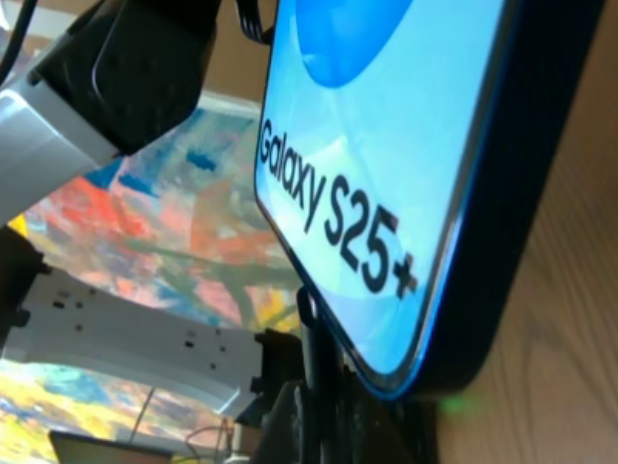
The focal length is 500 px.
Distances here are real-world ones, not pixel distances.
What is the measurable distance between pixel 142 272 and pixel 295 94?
121.2cm

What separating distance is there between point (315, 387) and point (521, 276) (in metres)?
0.318

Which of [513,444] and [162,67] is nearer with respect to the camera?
[162,67]

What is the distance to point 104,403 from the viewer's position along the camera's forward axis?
168.8cm

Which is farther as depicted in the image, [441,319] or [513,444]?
[513,444]

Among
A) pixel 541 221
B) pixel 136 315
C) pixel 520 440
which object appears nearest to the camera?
pixel 520 440

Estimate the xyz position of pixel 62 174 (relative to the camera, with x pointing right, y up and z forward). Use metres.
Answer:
(-0.132, 0.031, 0.267)

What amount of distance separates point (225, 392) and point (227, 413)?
0.027 meters

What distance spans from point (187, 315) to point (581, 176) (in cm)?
115.1

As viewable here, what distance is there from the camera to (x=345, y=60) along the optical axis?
69mm

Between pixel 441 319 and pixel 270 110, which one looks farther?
pixel 270 110

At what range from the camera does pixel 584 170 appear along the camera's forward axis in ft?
1.057

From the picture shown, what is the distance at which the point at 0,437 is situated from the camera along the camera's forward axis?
1.884 meters

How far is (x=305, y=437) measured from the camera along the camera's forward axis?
0.073 m

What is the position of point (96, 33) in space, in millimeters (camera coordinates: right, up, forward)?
(-97, 91, 228)

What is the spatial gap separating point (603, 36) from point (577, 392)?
0.758 ft

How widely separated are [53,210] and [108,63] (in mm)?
1000

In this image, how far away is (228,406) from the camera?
0.429m

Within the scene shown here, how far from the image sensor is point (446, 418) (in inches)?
16.88

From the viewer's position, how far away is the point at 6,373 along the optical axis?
1.592 meters

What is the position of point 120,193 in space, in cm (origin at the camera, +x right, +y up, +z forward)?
(-39.7, 8.2, 105.8)

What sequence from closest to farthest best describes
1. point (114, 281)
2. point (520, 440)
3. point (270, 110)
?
point (270, 110)
point (520, 440)
point (114, 281)

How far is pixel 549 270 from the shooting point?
0.337 metres
